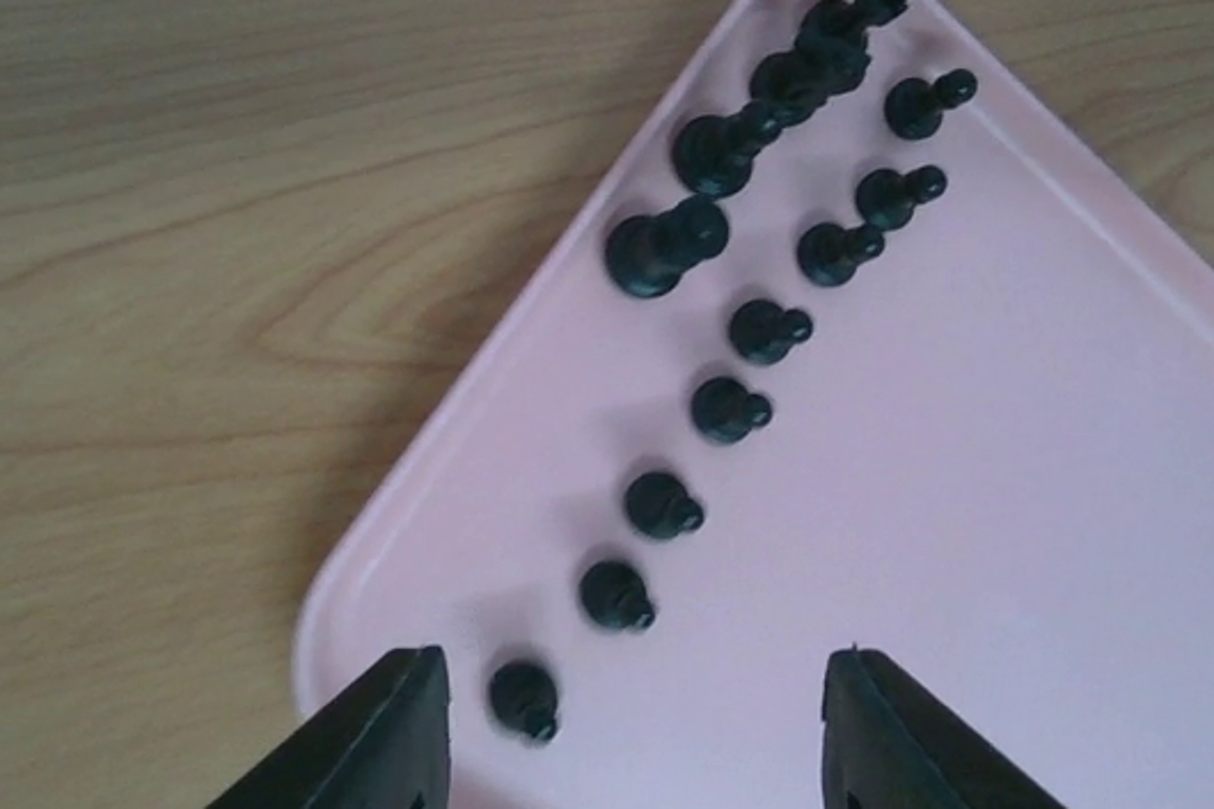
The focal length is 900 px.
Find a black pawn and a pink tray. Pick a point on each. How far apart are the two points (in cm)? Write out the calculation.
Black pawn: pixel (919, 101), depth ≈ 22.1 cm
Pink tray: pixel (1050, 477), depth ≈ 23.9 cm
Offset in the image plane ≈ 10.3 cm
Depth offset = 23.9 - 22.1 = 1.8 cm
Total distance = √(offset in the image plane² + depth offset²) = √(10.3² + 1.8²) = 10.5 cm
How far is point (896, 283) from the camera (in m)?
0.226
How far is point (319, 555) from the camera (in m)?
0.184
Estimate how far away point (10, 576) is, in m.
0.167
